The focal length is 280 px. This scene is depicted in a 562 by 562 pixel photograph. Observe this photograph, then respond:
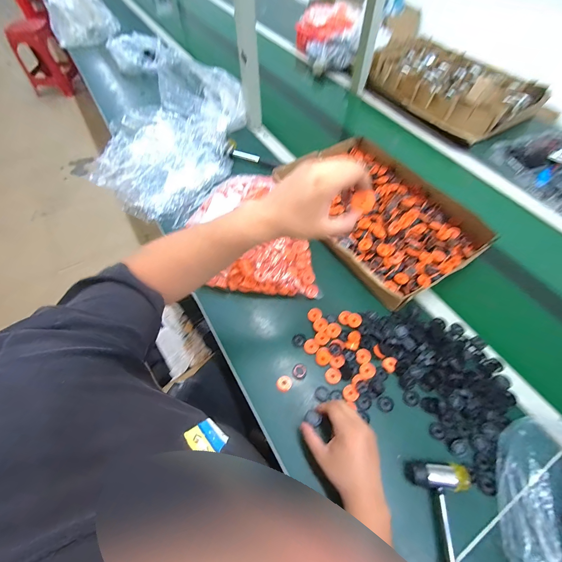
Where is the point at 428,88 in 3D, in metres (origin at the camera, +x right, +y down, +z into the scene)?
(0.484, -0.631, 0.902)

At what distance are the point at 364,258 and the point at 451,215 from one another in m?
0.272

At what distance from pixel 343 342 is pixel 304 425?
0.167 meters

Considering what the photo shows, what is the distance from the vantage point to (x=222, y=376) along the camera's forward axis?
0.672 metres

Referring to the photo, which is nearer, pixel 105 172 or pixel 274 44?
pixel 105 172

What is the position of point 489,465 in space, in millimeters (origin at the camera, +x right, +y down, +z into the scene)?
(324, 288, 429)

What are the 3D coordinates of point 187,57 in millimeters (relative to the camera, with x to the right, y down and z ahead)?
(-409, -980, 1207)

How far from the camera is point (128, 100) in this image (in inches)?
42.73

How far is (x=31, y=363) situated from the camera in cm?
19.1

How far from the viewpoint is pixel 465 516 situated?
0.426 meters

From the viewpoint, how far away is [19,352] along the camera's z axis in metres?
0.192

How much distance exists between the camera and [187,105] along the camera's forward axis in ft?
2.748

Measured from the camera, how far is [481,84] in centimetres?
80.0

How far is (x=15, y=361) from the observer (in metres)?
0.186

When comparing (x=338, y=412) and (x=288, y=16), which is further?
(x=288, y=16)

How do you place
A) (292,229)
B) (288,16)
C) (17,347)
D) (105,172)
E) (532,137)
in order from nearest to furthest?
1. (17,347)
2. (292,229)
3. (105,172)
4. (532,137)
5. (288,16)

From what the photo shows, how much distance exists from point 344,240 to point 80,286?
48.8 centimetres

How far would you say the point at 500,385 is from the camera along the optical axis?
0.487 meters

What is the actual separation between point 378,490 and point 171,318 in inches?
41.45

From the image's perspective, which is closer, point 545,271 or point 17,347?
point 17,347

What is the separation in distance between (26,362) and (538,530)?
641 mm

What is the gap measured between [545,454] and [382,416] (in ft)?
0.827

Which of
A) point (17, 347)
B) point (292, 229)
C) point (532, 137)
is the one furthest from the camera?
point (532, 137)
